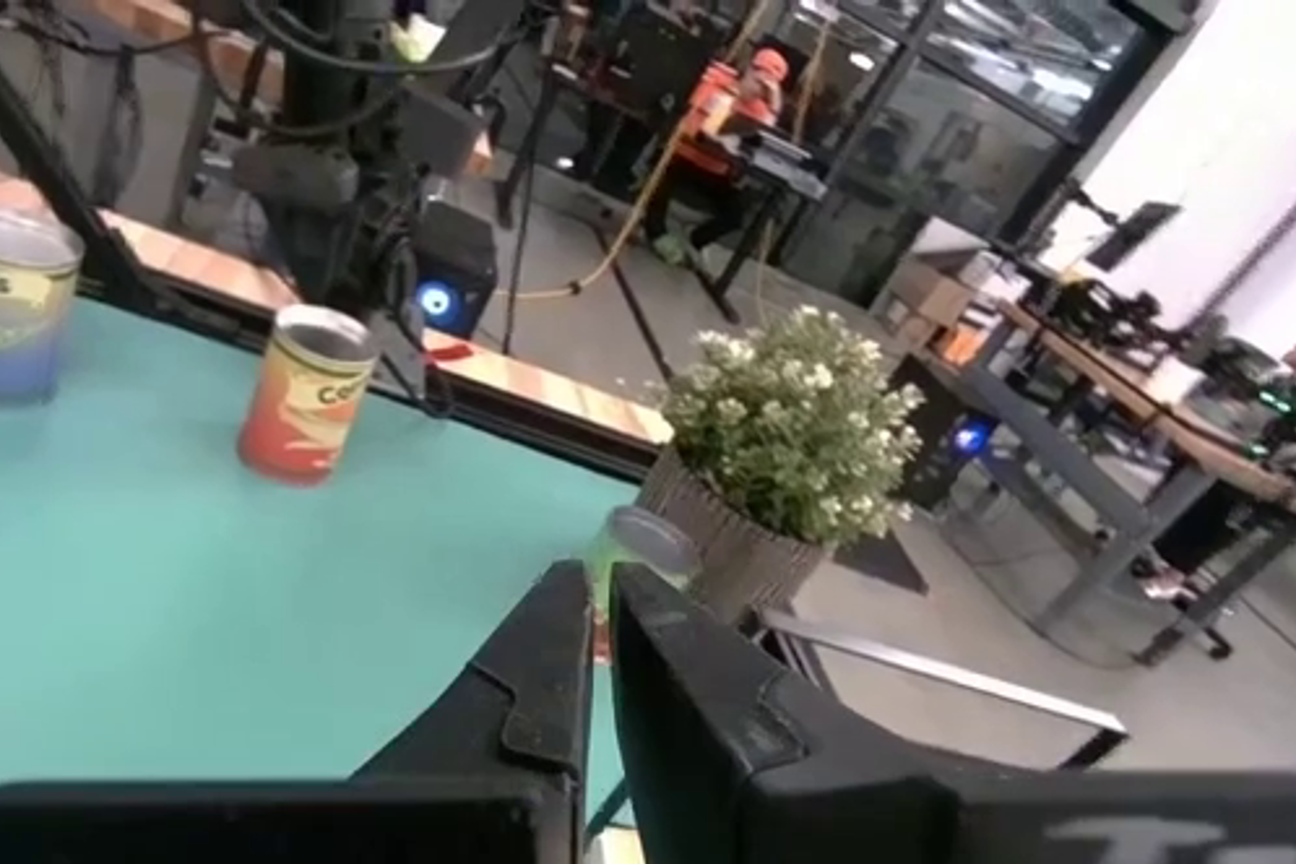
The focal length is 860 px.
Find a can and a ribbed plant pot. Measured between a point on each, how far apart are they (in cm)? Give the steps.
Can: pixel (11, 248), depth ≈ 46.3 cm
Ribbed plant pot: pixel (758, 568), depth ≈ 55.3 cm
Offset in the image plane ≈ 46.7 cm
Depth offset = 55.3 - 46.3 = 9.0 cm
Distance = sqrt(offset in the image plane^2 + depth offset^2) = sqrt(46.7^2 + 9.0^2) = 47.6 cm
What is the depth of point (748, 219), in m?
4.010
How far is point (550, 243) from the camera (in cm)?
386.6
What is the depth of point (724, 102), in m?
3.620
